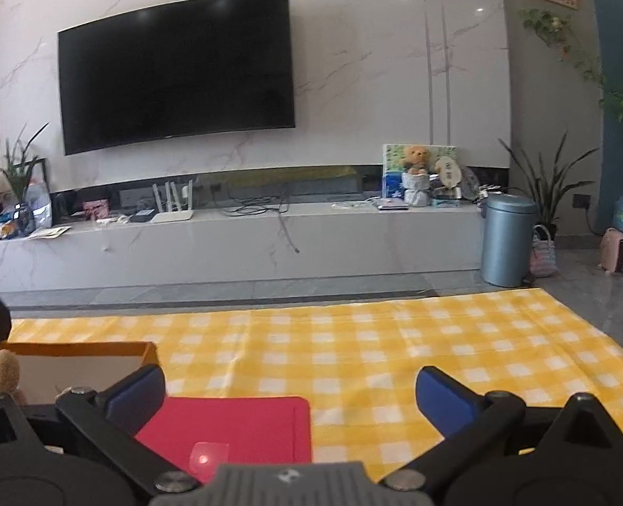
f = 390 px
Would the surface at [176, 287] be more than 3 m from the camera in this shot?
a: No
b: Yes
a: No
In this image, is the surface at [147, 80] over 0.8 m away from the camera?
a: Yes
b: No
a: Yes
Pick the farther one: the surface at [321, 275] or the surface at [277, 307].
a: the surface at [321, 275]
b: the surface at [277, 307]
a: the surface at [321, 275]
